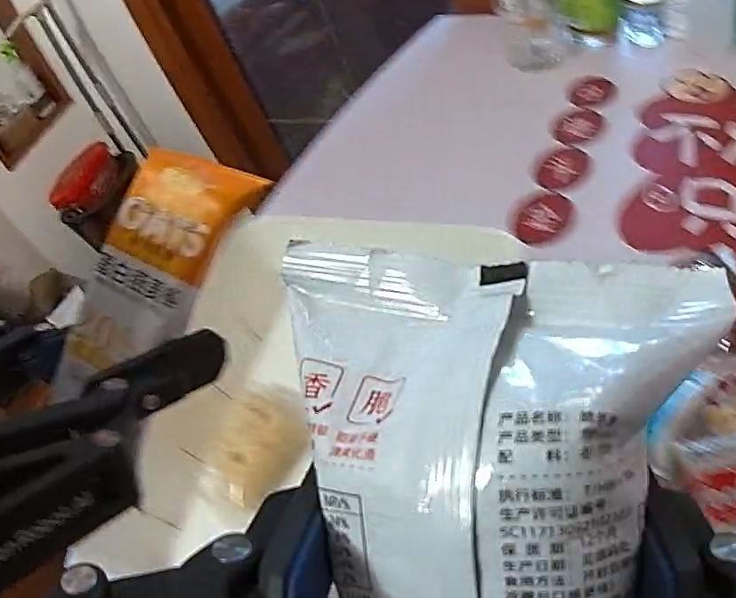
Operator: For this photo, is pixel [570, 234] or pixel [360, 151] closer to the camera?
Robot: pixel [570, 234]
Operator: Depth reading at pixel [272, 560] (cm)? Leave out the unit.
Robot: 8.1
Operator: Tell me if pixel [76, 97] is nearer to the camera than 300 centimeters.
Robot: yes
